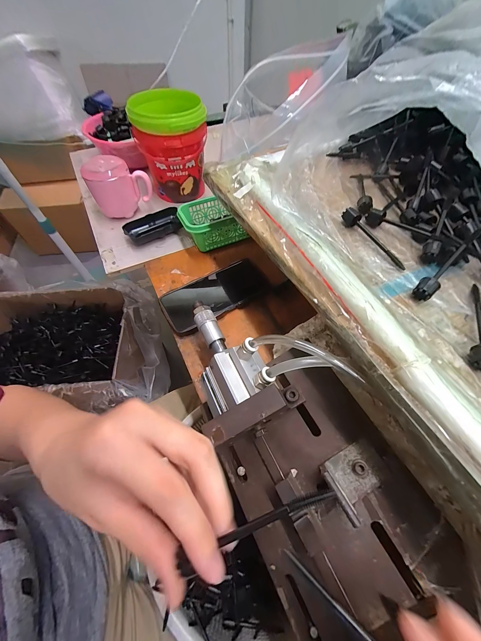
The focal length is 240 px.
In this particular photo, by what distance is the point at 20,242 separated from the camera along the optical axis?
54.96 inches

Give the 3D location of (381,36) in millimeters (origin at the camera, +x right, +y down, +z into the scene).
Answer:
(205, -412, 343)

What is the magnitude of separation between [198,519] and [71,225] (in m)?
1.43

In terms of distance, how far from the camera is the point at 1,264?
0.81 meters

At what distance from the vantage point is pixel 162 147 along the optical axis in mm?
417

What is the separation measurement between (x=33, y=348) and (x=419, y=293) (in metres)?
0.89

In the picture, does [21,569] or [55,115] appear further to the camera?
[55,115]

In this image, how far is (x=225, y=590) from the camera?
1.023 ft

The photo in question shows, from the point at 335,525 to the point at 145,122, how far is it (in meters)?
0.59

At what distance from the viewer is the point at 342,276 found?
0.20 metres

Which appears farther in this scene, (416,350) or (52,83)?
(52,83)

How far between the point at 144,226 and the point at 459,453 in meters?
0.52

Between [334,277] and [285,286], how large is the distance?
0.18m

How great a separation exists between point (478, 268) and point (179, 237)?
430 millimetres

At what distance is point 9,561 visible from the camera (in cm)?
18.1

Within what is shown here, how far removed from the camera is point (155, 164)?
1.470ft

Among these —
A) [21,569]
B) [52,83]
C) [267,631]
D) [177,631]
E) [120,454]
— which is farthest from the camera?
[52,83]

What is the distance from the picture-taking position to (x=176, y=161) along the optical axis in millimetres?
438

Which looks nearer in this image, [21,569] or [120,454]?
[120,454]

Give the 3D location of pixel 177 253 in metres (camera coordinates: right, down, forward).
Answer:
(-0.116, -0.123, 0.431)

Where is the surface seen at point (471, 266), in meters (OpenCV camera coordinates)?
(0.219, -0.051, 0.224)

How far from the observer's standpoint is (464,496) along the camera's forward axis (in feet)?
0.45

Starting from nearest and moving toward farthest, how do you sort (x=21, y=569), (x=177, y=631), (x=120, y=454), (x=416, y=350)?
(x=120, y=454)
(x=416, y=350)
(x=21, y=569)
(x=177, y=631)
